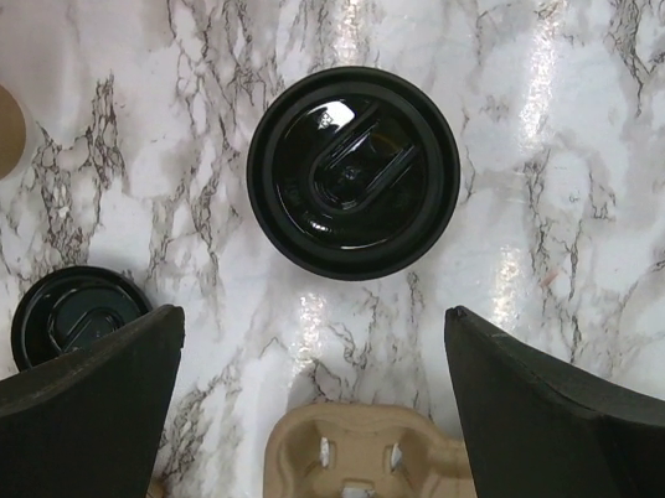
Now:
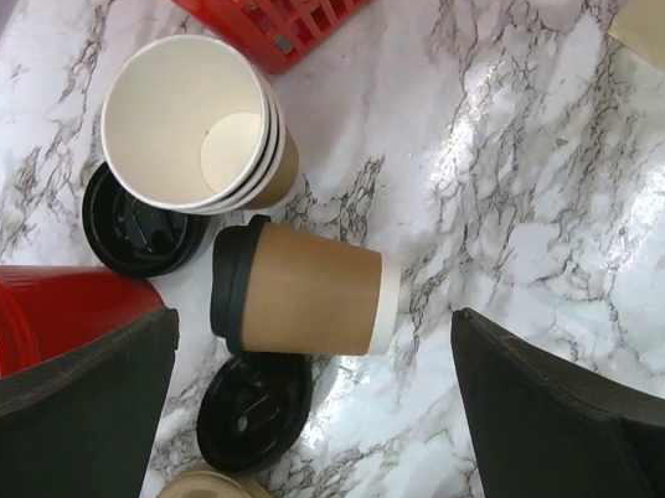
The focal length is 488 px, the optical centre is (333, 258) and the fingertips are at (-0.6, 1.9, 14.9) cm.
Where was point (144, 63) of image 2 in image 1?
out of view
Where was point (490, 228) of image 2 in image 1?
[245, 113]
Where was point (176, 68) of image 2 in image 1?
out of view
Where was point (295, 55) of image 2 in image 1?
out of view
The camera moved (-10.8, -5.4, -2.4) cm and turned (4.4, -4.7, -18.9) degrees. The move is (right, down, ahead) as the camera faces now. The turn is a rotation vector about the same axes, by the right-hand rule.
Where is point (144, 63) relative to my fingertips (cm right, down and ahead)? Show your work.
Same point in image 1: out of view, so can't triangulate
Depth ≈ 24.8 cm
Right of the camera = (x - centre x) × depth / focal length = (144 - 333) × 24.8 / 488 = -9.6 cm
Down from the camera = (y - centre y) × depth / focal length = (63 - 258) × 24.8 / 488 = -9.9 cm
From the fingertips = (right, down, depth) - fingertips = (-9.6, -9.9, 24.8) - (-0.6, 1.9, 14.9) = (-9.0, -11.8, 9.9) cm
If I closed now, would that point be between the fingertips? no
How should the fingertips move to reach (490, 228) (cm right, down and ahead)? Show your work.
Same point in image 1: (245, 113)
Lens distortion: small
With the camera's turn undone = (245, 113) rotated by (-4.4, 4.7, 18.9) degrees = (331, 140)
Shift in x = 331 - 490 = -159 px
Pixels from centre = 331 - 333 = -2 px
Depth = (focal length × move right - pixels from centre × move ahead) / shift = (488 × (-10.8) - (-2) × (-2.4)) / (-159) = (-5270.4 - 4.8) / (-159) = -5275.2 / (-159) = 33.2 cm
Right of the camera = (x - centre x) × depth / focal length = (490 - 333) × 33.2 / 488 = 10.7 cm
Down from the camera = (y - centre y) × depth / focal length = (228 - 258) × 33.2 / 488 = -2.0 cm
From the fingertips = (right, down, depth) - fingertips = (10.7, -2.0, 33.2) - (-0.6, 1.9, 14.9) = (11.3, -3.9, 18.3) cm
If I closed now, would that point be between the fingertips? no
